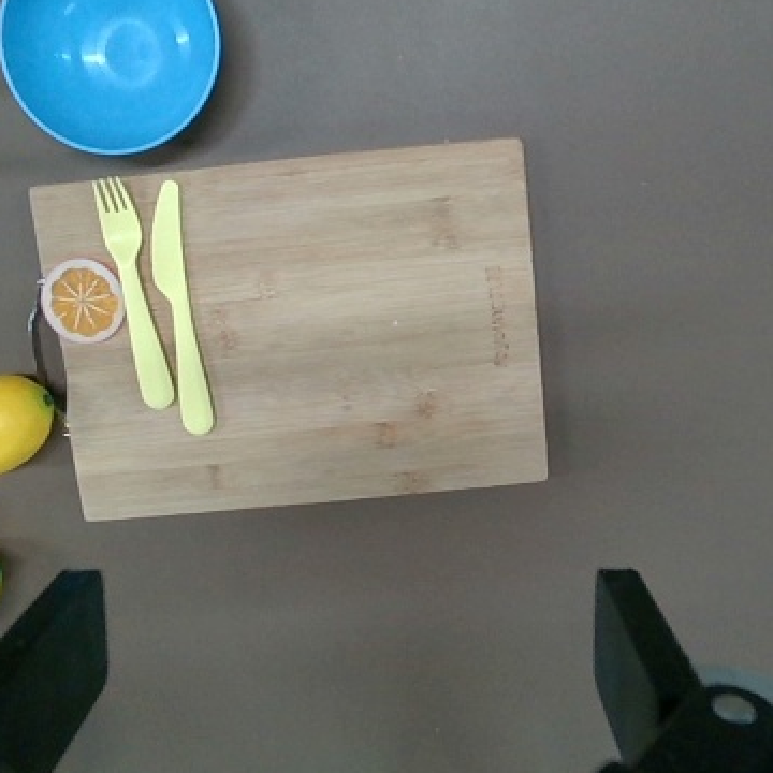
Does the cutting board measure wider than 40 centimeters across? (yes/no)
No
